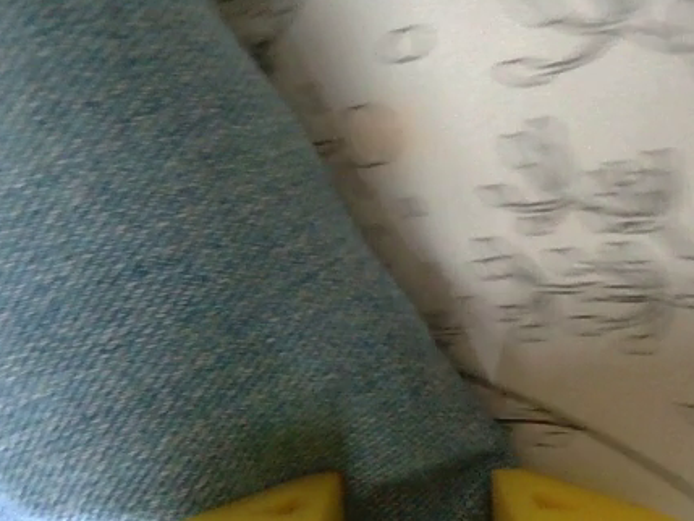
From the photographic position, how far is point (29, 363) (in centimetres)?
9.1

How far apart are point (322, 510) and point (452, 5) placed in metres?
0.064

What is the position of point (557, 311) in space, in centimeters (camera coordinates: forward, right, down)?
(8.2, 2.8, 0.7)

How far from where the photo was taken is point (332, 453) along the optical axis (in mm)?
89

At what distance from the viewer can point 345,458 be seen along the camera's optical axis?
8.9cm

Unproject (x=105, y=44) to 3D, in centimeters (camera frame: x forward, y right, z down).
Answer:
(8.4, -3.1, -2.8)

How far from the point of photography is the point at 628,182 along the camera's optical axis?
0.072 meters

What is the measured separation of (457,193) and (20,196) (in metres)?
0.058

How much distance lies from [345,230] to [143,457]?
0.041 metres

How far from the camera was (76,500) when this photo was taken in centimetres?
9.3

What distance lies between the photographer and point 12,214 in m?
0.088

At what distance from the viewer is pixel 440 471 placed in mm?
88

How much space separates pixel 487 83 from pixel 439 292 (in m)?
0.030

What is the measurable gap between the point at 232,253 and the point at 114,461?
0.033m

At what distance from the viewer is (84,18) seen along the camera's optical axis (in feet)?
0.273

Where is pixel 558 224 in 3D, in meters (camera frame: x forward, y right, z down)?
(0.078, 0.027, -0.005)

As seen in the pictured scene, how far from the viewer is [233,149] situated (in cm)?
8.6

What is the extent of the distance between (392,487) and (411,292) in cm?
2.8
